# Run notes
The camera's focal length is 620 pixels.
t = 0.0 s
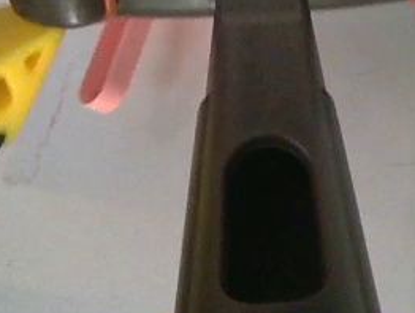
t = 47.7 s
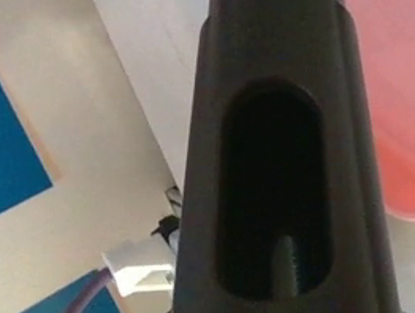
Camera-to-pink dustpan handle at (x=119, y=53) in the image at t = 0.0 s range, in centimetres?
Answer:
Roughly 32.6 cm.
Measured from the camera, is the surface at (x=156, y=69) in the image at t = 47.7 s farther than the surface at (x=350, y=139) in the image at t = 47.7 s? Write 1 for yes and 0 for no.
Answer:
1
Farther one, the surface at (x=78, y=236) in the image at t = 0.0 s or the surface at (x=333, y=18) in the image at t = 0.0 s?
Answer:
The surface at (x=78, y=236) in the image at t = 0.0 s is the farther one.
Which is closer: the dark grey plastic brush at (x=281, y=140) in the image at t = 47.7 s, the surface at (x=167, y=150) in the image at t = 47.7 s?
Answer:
Looks like the dark grey plastic brush at (x=281, y=140) in the image at t = 47.7 s.
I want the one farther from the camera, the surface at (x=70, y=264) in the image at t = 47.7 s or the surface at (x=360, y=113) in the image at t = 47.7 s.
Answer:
The farther one is the surface at (x=70, y=264) in the image at t = 47.7 s.
